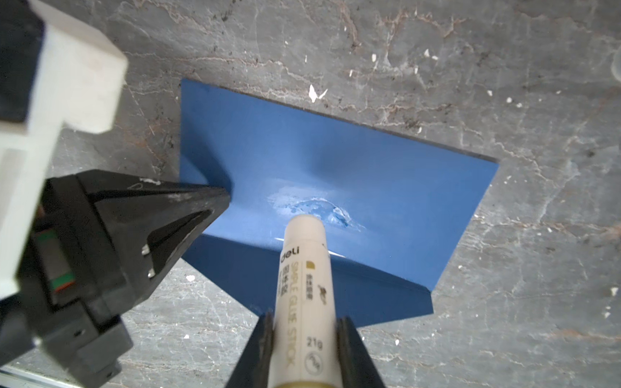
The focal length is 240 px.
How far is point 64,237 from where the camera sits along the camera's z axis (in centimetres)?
10.6

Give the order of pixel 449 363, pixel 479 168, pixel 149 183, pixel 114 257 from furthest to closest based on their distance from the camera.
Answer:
pixel 449 363
pixel 479 168
pixel 149 183
pixel 114 257

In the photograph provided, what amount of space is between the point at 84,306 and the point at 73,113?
0.229ft

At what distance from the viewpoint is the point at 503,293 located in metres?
0.21

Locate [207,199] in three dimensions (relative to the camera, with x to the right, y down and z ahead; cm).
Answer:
(-6.9, 0.3, 16.0)

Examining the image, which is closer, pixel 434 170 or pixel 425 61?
pixel 425 61

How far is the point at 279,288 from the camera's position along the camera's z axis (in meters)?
0.10

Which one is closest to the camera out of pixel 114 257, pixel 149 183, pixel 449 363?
pixel 114 257

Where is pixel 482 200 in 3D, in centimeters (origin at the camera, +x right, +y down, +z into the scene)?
(12.6, 0.4, 17.9)

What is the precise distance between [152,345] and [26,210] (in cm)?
23.6

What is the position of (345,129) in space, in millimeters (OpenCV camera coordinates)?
(23, -42, 164)

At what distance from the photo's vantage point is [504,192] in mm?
176

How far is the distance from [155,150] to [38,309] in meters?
0.11

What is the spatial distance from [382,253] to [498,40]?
0.15 metres

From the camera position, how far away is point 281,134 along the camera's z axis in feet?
0.55

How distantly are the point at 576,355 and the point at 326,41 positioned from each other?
13.34 inches

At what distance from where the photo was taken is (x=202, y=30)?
147 mm

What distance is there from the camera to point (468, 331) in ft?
0.74

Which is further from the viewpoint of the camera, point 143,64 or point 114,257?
point 143,64

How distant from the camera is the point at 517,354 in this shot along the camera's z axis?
0.23 meters

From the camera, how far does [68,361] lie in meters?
0.10
